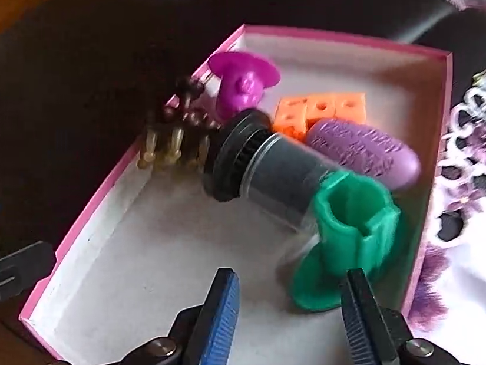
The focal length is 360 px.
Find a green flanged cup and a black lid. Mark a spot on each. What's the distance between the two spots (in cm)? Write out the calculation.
Green flanged cup: pixel (354, 210), depth ≈ 15.7 cm
Black lid: pixel (237, 141), depth ≈ 18.9 cm
Gap across the image ≈ 6.6 cm
Depth gap = 18.9 - 15.7 = 3.2 cm
Total distance = √(gap across the image² + depth gap²) = √(6.6² + 3.2²) = 7.3 cm
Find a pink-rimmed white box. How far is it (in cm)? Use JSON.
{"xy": [142, 255], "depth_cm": 21.1}
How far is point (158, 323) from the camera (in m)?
0.183
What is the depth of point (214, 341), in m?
0.082
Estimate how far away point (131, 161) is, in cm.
23.1
